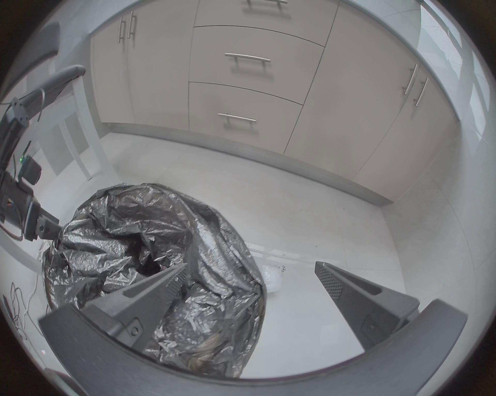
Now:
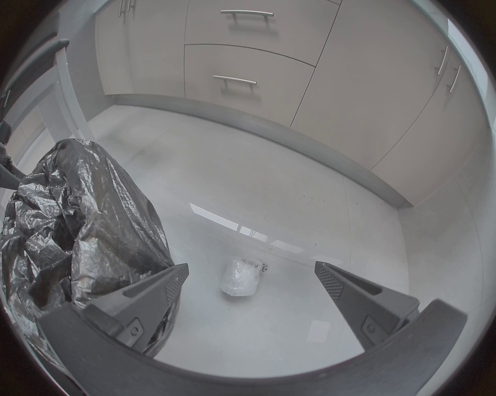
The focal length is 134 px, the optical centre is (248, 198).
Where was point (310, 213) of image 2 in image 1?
[308, 223]
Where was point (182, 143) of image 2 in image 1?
[192, 174]
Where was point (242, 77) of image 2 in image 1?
[243, 115]
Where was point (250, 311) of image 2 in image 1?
[278, 304]
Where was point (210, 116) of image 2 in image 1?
[212, 146]
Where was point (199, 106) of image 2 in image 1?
[201, 137]
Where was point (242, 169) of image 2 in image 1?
[249, 194]
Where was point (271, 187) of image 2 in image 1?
[275, 205]
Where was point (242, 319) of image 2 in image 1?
[273, 312]
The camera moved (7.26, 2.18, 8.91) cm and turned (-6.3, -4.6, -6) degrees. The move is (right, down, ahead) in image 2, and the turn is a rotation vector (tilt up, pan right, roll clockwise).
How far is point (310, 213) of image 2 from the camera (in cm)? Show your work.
Same point in image 1: (308, 223)
Lens distortion: small
Corrected for the turn = (308, 223) rotated by (6.3, 4.6, 6) degrees = (318, 216)
Disparity in x = 318 - 310 = 8 px, too small to triangulate
Depth by eye ~ 39.3 cm
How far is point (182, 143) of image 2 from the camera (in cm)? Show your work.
Same point in image 1: (192, 174)
Lens distortion: too large to triangulate
Depth by eye ~ 45.2 cm
